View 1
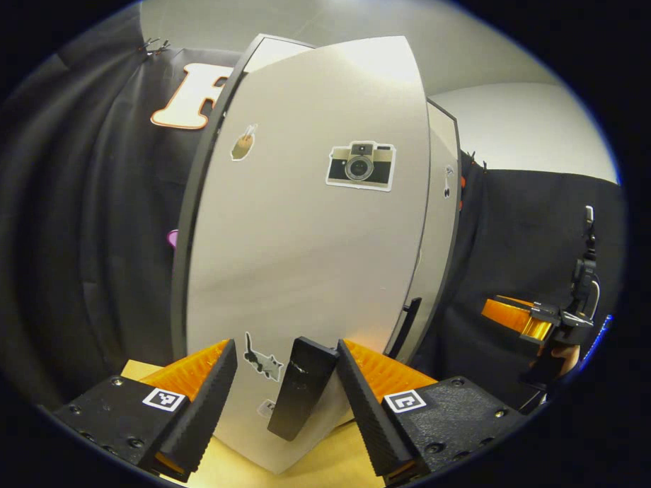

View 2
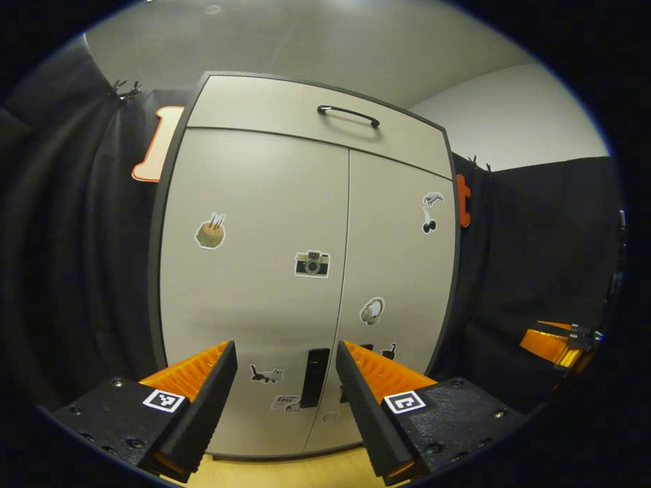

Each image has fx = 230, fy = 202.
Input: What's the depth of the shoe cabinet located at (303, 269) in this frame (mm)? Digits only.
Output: 297
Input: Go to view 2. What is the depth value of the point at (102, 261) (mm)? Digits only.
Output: 400
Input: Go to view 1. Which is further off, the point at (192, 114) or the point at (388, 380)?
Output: point at (192, 114)
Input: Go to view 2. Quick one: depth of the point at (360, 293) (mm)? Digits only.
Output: 326
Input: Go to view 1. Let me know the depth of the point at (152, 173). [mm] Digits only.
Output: 401
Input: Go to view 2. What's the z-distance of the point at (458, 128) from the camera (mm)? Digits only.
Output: 1700
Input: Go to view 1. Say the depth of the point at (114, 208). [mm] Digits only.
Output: 361
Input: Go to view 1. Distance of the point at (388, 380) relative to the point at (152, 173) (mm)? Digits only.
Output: 605
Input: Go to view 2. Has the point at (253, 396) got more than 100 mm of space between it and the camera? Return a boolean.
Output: True
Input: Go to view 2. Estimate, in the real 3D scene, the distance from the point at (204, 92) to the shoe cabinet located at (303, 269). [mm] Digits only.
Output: 360
